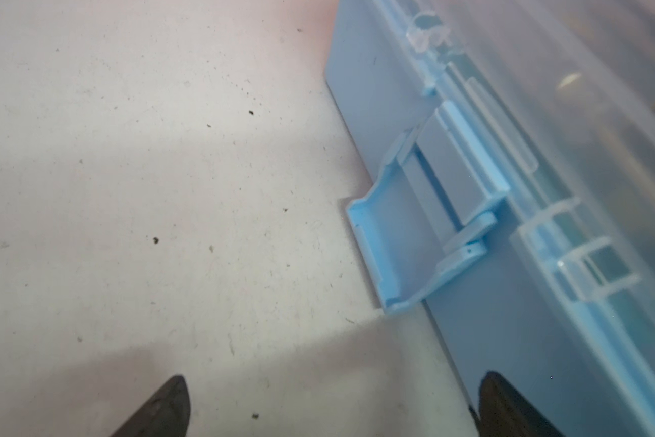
**Question:** Distance from the jaw tips to the side latch @ (410, 243) along the approach axis? Round it.
**Answer:** 5 cm.

**Question:** Looking at this frame, should the TCP go left to align with the side latch @ (410, 243)?
**Answer:** No.

**Question:** As the gripper's camera sees it, which way, up or down, to aim at the side latch @ (410, 243)?
**Answer:** Up.

